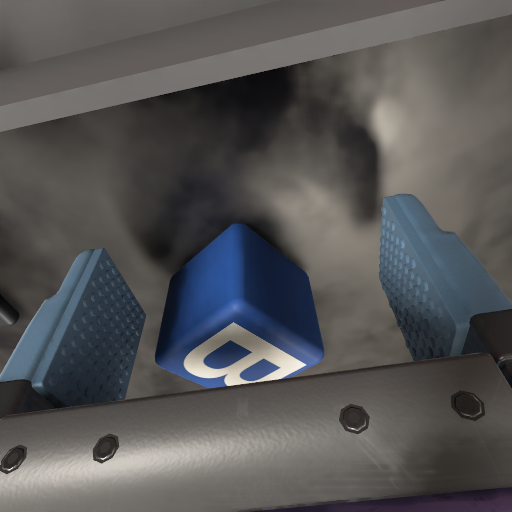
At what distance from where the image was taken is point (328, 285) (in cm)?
16.8

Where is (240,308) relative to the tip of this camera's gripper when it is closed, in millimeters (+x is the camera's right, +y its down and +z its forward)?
(-2, 13, -23)

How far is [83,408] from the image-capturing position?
69 mm

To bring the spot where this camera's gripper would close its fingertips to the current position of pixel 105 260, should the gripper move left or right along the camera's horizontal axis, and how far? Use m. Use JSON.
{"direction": "left", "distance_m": 0.050}

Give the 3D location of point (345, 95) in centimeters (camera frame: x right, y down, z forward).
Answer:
(2.8, -5.0, 11.2)

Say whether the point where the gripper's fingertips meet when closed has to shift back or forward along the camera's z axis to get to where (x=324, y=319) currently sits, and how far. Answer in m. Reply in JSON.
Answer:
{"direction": "forward", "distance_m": 0.054}

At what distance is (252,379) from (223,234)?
5.6cm

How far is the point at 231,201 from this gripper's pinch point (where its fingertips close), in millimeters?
25

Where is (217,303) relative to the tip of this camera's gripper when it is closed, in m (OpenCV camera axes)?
(-0.010, 0.012, -0.017)

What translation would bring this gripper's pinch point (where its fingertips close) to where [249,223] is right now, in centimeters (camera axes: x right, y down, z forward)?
(0.0, -1.6, 1.2)

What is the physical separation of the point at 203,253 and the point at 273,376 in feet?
0.18

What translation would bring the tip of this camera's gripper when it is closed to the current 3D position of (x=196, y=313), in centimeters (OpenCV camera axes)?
(-1.8, 1.7, -1.1)

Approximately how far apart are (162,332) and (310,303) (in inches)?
2.30

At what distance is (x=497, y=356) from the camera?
0.07 metres

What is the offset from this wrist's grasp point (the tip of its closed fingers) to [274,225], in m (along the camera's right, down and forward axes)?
(0.010, -0.015, 0.013)

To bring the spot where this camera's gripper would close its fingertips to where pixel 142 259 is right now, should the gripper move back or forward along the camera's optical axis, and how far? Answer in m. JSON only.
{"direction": "forward", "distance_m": 0.022}

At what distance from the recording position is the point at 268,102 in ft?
0.37

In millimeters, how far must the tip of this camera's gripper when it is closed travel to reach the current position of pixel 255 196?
26

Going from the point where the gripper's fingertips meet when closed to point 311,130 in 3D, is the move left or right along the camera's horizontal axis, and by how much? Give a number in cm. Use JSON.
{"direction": "right", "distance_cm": 2.1}

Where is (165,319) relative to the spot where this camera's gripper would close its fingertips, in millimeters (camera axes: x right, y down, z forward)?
(-32, 22, 5)
